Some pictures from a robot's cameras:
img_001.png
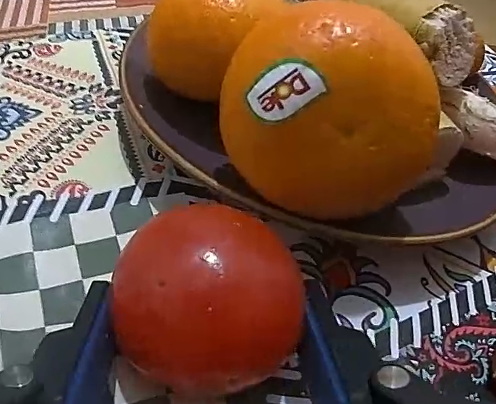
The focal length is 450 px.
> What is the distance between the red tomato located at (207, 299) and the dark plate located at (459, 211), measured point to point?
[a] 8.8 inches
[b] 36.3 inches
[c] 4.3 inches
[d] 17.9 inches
[c]
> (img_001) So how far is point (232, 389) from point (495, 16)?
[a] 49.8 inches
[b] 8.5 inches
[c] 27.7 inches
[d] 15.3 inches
[a]
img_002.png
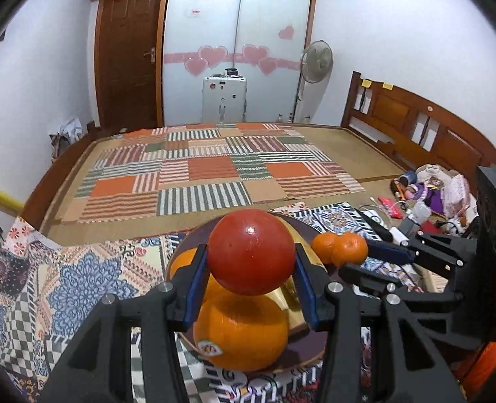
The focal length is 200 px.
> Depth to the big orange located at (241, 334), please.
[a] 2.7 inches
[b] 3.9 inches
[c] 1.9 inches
[b]
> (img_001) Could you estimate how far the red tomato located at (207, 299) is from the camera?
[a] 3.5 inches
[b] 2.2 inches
[a]
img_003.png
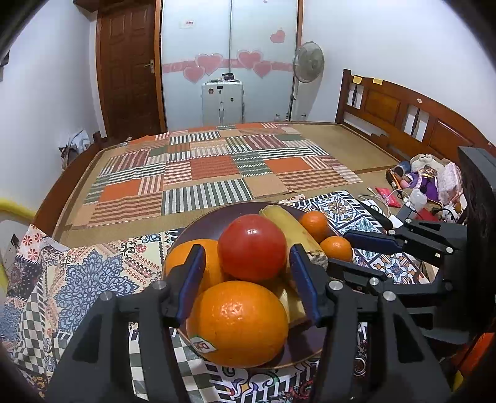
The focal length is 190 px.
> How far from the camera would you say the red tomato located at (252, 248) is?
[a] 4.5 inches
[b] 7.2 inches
[a]
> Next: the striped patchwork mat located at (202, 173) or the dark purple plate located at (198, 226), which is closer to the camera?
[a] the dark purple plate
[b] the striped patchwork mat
[a]
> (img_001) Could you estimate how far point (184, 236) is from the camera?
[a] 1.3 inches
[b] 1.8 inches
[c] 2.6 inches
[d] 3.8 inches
[d]
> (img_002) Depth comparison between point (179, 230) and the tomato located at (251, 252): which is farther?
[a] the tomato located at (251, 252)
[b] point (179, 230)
[b]
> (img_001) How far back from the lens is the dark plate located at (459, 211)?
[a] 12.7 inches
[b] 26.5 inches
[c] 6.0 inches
[c]
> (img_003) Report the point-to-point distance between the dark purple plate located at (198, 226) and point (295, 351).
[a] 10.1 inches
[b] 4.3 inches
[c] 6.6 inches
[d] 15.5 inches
[c]
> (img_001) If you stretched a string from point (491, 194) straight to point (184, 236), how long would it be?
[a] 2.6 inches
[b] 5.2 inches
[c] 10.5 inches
[b]
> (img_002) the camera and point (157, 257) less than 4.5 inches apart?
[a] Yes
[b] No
[b]
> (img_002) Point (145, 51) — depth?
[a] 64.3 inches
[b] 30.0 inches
[a]
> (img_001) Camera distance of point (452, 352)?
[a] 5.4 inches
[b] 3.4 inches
[a]
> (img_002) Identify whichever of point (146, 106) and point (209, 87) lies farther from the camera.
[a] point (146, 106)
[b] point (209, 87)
[a]
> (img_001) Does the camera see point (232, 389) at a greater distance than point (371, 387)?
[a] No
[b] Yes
[b]
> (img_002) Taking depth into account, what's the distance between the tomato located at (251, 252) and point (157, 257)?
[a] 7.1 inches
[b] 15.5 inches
[a]
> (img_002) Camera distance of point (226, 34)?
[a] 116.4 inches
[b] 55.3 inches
[b]
